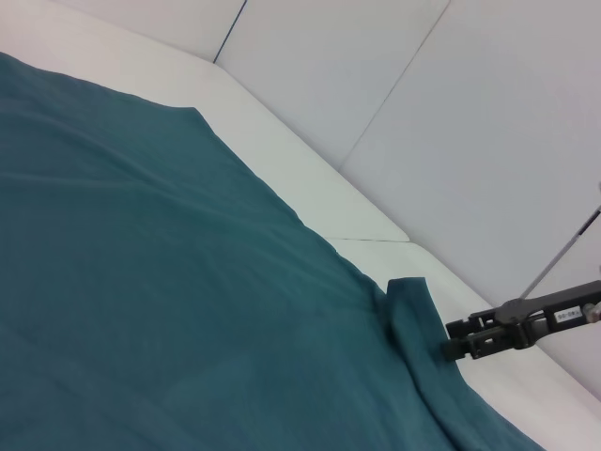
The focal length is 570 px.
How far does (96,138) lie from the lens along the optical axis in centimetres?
57.5

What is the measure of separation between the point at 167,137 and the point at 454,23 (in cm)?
48.9

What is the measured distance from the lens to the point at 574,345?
0.790 m

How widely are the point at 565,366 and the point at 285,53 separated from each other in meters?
0.721

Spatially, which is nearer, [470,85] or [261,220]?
[261,220]

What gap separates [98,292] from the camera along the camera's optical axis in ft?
1.238

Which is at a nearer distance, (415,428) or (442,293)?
(415,428)

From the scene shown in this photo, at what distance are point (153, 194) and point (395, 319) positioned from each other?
0.268m

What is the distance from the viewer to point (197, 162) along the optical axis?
67.6 cm

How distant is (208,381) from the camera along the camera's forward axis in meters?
0.365

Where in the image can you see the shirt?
(168, 282)

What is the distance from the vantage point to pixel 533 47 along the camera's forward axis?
81.6cm

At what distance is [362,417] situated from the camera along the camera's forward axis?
427 millimetres

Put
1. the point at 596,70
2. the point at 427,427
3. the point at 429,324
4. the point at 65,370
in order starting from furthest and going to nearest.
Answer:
the point at 596,70, the point at 429,324, the point at 427,427, the point at 65,370

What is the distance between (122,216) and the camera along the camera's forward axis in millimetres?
476

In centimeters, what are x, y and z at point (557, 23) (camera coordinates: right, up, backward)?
(36.2, 28.4, -79.6)

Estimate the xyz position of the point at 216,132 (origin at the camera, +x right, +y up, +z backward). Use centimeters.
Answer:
(-11.2, 13.9, -82.1)

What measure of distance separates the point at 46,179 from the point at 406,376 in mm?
349

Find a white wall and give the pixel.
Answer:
(451,112)
